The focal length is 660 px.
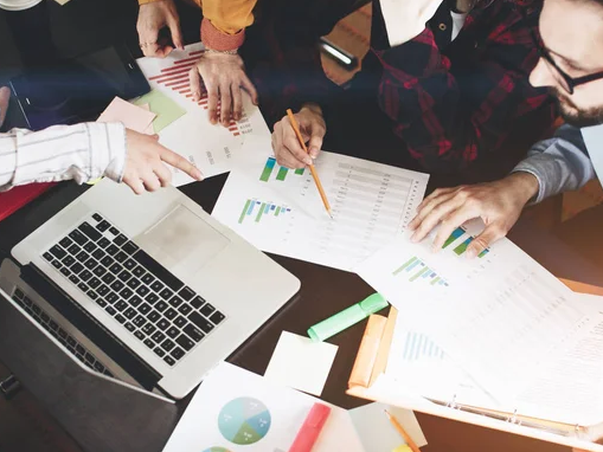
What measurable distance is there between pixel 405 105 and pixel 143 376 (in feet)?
2.28

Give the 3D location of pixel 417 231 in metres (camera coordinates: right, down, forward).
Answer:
(0.20, 0.01, 1.14)

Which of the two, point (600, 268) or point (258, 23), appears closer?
point (600, 268)

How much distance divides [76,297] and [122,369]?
0.15 m

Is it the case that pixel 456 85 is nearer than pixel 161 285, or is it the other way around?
pixel 161 285

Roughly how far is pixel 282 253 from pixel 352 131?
0.99ft

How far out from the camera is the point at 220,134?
1288 millimetres

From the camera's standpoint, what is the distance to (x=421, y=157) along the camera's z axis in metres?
1.25

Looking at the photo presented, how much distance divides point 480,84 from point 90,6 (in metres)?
0.87

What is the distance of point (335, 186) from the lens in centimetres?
121

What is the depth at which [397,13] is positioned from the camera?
1171mm

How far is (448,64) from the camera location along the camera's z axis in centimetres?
131

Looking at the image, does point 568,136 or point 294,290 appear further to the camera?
point 568,136

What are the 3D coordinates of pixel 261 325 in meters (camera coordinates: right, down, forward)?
(-0.07, 0.16, 1.08)

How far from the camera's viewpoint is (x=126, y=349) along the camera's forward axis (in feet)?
3.45

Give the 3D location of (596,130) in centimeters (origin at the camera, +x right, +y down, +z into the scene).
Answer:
(56, -18, 125)

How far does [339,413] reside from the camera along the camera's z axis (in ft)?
3.31

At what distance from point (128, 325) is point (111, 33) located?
27.9 inches

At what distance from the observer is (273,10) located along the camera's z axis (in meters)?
1.46

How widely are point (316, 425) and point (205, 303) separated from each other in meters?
0.27

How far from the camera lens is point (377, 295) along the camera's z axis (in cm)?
109
